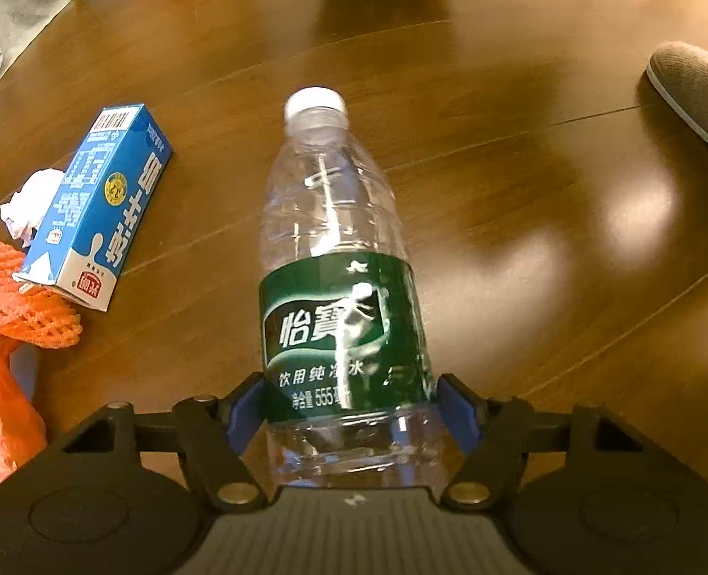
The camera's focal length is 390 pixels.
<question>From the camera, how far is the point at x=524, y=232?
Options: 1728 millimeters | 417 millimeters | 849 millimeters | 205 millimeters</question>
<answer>205 millimeters</answer>
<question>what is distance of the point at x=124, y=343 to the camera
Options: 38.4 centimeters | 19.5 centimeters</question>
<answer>19.5 centimeters</answer>
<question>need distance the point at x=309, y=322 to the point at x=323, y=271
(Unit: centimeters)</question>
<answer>1.8 centimeters</answer>
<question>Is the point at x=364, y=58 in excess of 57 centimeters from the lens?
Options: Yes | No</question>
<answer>No</answer>
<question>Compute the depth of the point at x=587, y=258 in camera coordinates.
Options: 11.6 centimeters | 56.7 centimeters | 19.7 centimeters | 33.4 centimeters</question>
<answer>19.7 centimeters</answer>
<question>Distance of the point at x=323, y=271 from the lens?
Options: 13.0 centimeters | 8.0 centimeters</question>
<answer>13.0 centimeters</answer>
